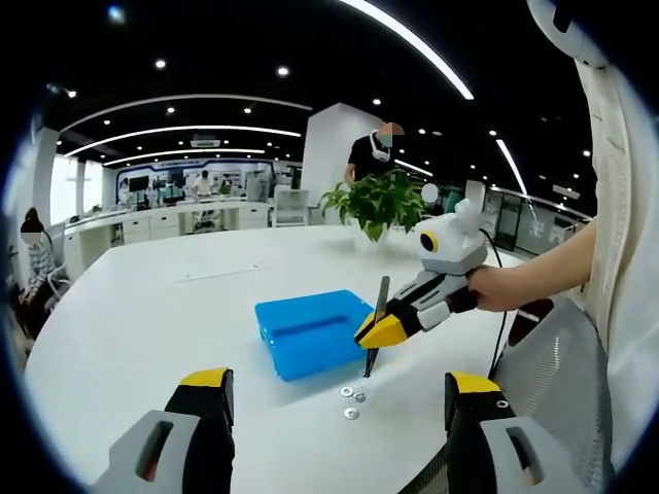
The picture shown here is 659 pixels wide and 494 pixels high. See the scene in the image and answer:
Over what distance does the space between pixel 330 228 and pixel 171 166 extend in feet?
17.956

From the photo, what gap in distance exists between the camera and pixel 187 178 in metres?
4.023

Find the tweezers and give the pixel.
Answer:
[383,294]

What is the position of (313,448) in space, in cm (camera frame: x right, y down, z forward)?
(-2.8, 17.6, 15.6)

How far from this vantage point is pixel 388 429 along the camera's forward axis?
183 millimetres

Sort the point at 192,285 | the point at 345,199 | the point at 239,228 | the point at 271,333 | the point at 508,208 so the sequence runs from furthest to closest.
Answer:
the point at 508,208 > the point at 239,228 > the point at 345,199 > the point at 192,285 > the point at 271,333

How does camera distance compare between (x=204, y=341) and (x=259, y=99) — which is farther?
(x=259, y=99)

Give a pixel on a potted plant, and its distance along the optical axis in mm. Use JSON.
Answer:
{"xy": [376, 201], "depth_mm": 705}

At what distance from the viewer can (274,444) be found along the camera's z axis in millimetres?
153

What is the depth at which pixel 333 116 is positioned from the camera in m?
2.832

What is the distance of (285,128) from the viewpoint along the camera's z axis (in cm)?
413.4

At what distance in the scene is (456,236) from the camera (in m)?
0.206

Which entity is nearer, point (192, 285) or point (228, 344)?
point (228, 344)

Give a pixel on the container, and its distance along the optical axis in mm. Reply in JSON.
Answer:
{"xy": [310, 331], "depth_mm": 340}

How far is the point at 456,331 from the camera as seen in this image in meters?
0.371

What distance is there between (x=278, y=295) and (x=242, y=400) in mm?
269

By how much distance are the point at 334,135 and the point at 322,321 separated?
10.686ft

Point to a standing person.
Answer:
(373, 154)

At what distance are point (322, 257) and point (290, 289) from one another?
262 millimetres

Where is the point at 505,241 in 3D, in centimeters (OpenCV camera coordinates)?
(430.8, -70.1, 452.3)

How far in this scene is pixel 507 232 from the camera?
4442 millimetres
